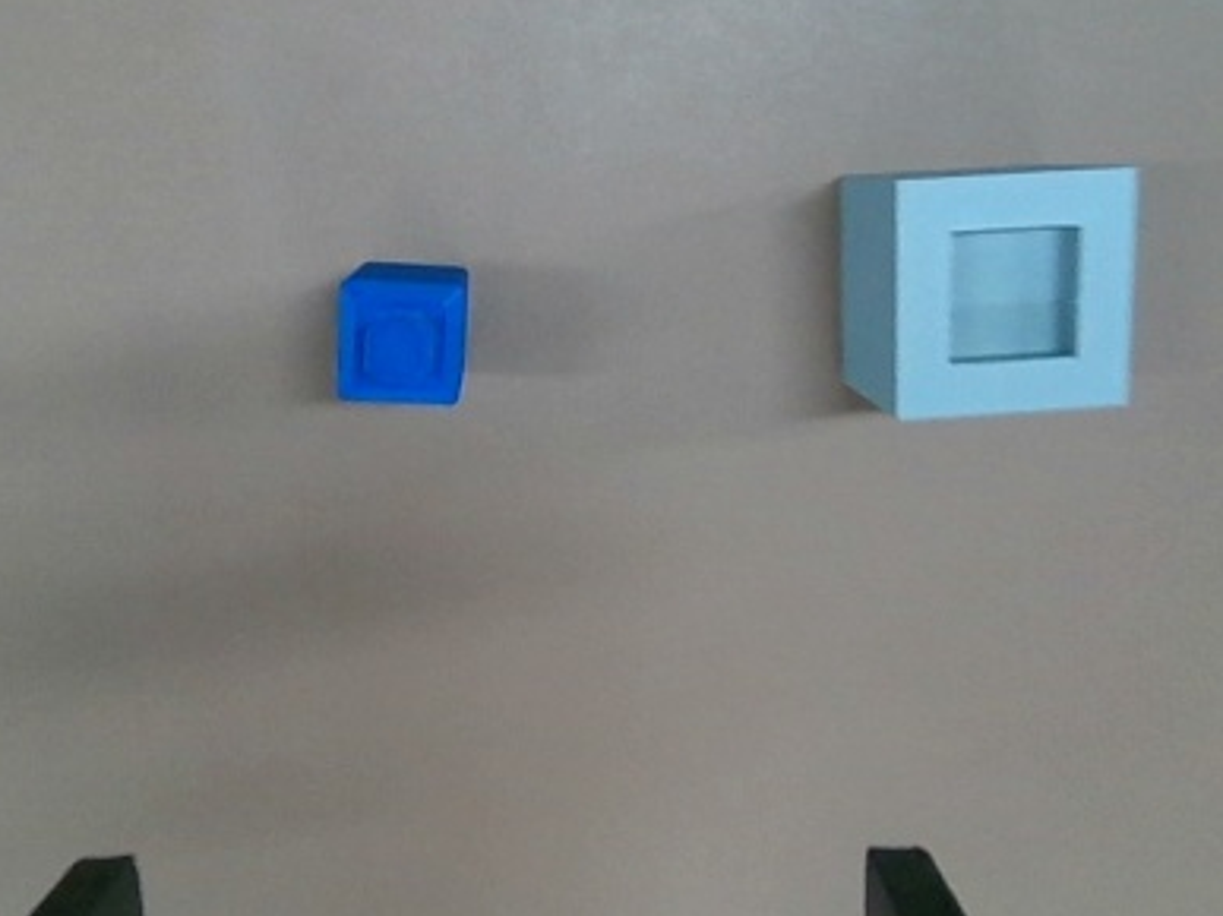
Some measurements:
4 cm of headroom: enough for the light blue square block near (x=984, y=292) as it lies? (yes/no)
no

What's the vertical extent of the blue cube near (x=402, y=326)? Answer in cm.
7.5 cm

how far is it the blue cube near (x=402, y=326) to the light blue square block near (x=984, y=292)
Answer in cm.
22.0 cm

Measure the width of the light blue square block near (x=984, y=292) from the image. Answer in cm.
11.0 cm

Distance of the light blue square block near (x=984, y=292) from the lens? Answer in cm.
46.3 cm

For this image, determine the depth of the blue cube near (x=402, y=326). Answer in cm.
45.2 cm

